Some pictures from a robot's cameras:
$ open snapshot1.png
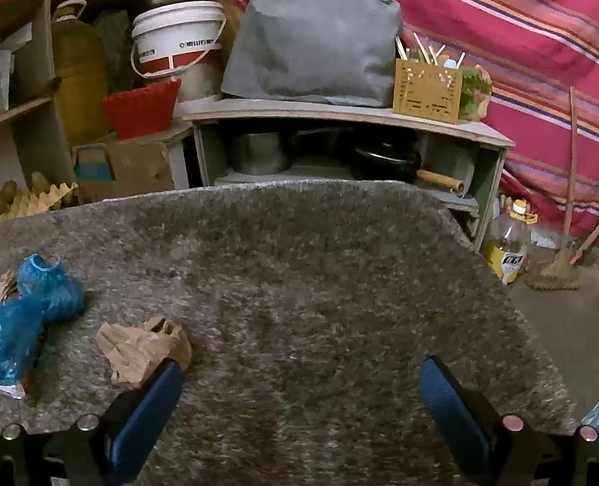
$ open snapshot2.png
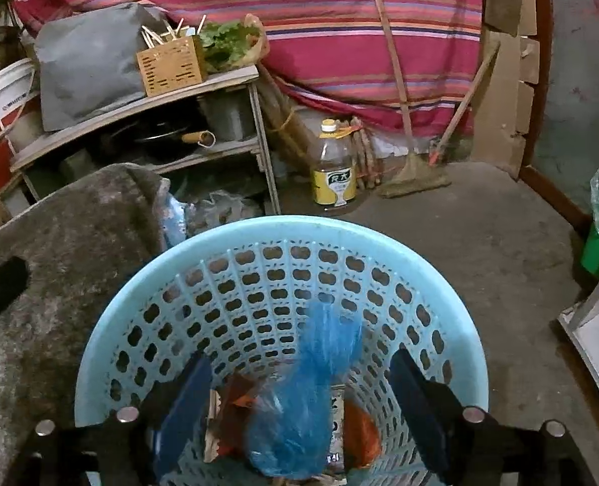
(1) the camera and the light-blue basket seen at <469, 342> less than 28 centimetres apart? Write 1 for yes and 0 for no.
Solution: 1
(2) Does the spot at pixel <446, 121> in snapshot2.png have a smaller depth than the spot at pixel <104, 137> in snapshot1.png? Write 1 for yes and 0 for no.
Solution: 0
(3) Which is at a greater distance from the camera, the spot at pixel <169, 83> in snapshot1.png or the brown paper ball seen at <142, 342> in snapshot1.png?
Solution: The spot at pixel <169, 83> in snapshot1.png
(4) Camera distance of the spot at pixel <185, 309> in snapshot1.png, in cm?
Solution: Approx. 21.8 centimetres
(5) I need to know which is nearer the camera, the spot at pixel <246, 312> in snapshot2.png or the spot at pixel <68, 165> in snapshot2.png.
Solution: The spot at pixel <246, 312> in snapshot2.png
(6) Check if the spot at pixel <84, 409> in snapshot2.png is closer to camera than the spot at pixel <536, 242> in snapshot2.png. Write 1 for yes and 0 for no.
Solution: 1
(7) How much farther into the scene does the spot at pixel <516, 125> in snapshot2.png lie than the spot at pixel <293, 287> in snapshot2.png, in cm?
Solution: Approx. 82.2 centimetres
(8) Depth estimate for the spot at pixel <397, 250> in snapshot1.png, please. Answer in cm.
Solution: Approx. 27.2 centimetres
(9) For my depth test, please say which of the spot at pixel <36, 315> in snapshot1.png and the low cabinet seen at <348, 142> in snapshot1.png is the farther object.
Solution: The low cabinet seen at <348, 142> in snapshot1.png
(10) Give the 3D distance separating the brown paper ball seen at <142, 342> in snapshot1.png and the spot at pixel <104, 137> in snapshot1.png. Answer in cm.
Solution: Approx. 79.1 centimetres
